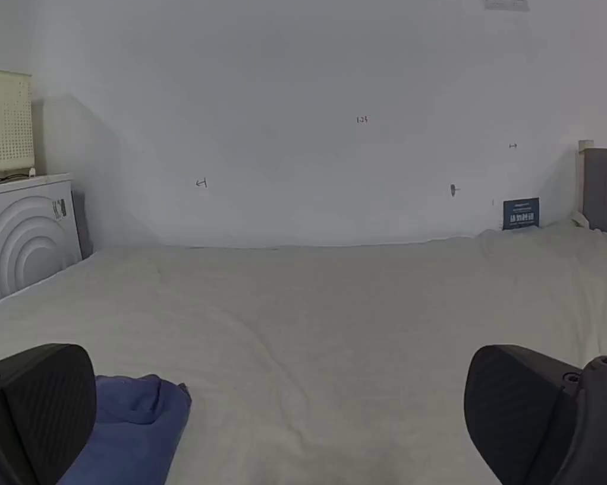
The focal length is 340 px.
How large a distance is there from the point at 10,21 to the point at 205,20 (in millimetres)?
1354

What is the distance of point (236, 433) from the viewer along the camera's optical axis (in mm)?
422

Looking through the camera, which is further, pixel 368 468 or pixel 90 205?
pixel 90 205

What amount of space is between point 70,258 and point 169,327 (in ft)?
2.980

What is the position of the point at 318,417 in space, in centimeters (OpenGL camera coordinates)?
(2.4, -25.2, -45.0)

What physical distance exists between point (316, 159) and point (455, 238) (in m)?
0.597

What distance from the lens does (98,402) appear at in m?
0.396

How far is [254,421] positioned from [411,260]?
718mm

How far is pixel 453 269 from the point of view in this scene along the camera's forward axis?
91.0 cm

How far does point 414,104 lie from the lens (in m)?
1.145

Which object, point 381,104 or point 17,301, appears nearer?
point 17,301

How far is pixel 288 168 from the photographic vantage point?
125.4cm

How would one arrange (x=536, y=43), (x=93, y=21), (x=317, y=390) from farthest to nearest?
(x=93, y=21) > (x=536, y=43) > (x=317, y=390)

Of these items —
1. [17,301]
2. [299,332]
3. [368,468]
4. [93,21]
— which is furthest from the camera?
[93,21]

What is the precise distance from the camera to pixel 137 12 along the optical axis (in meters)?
1.117

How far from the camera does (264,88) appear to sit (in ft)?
3.872

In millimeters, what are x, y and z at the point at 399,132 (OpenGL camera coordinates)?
(363, 398, -1179)

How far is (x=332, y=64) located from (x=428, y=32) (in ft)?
1.323

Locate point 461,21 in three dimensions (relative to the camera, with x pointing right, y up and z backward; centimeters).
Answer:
(63.9, 81.9, -103.0)

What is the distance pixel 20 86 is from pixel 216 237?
1.164 meters

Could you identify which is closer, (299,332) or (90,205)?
(299,332)

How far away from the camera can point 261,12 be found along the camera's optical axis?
1092 millimetres

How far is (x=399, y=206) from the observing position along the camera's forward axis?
1252 millimetres
